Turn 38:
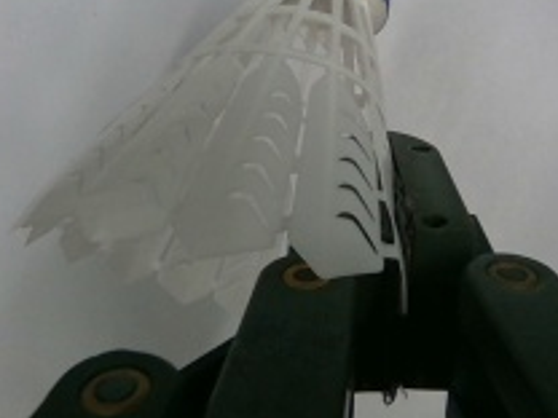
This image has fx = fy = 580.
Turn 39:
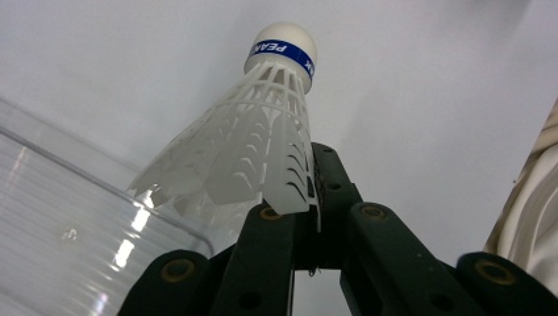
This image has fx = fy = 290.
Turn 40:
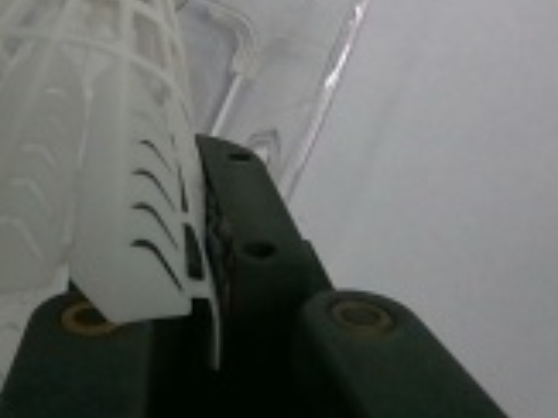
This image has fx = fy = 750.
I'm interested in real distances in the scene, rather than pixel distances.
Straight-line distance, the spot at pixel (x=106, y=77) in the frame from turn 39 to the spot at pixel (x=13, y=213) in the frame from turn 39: 14.2 centimetres.
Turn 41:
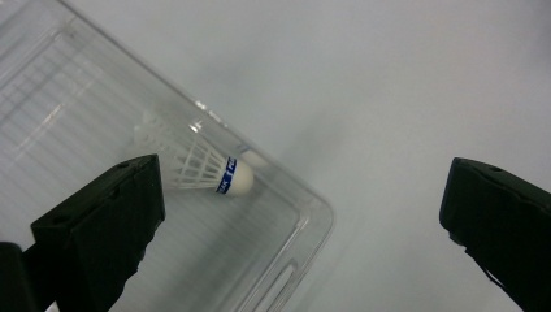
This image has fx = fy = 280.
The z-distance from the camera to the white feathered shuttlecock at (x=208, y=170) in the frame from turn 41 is 21.0 centimetres.
